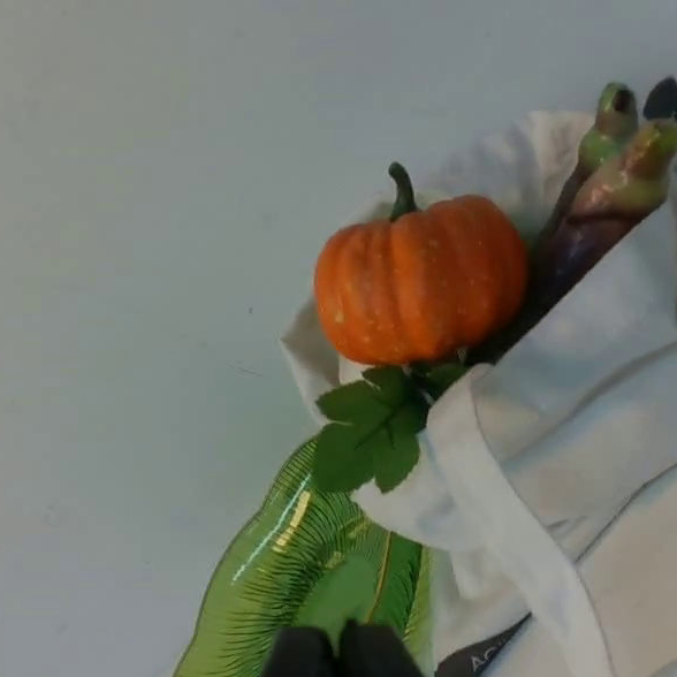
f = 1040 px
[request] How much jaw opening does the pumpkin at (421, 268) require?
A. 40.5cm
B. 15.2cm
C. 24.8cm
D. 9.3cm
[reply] D
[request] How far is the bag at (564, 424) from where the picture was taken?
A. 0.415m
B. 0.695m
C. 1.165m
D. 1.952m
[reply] A
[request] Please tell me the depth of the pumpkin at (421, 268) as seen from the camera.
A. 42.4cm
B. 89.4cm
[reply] A
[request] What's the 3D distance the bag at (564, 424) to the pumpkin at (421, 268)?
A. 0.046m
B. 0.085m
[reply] B
